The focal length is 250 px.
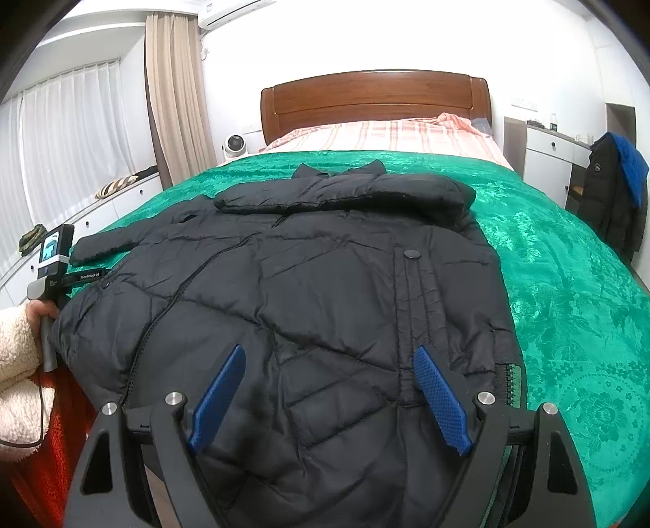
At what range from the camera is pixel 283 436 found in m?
0.101

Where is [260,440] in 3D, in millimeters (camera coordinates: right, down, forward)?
(-33, 78, 99)

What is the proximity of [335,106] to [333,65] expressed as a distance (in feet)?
1.268

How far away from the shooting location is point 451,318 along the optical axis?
0.457 feet

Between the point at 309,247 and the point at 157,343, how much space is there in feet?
0.507

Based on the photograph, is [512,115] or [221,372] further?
[512,115]

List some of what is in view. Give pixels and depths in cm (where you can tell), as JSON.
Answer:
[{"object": "green bedspread", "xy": [569, 284]}, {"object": "large black puffer jacket", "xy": [325, 292], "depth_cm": 17.5}, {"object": "wooden headboard", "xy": [374, 101], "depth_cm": 147.2}, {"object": "small fan", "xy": [235, 146], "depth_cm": 197.6}]

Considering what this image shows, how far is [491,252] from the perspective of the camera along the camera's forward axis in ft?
0.627

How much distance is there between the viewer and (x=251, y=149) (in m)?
2.084

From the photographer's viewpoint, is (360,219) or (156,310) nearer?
(156,310)

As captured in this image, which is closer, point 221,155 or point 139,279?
point 139,279

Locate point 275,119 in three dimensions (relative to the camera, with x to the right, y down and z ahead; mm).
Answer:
(-457, -1339, 1774)

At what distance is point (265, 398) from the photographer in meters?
0.118

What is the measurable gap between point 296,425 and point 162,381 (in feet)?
0.310

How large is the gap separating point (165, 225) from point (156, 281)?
0.805 feet

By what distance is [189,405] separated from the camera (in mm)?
63

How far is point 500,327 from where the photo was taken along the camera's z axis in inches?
4.65

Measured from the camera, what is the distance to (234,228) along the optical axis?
0.304m
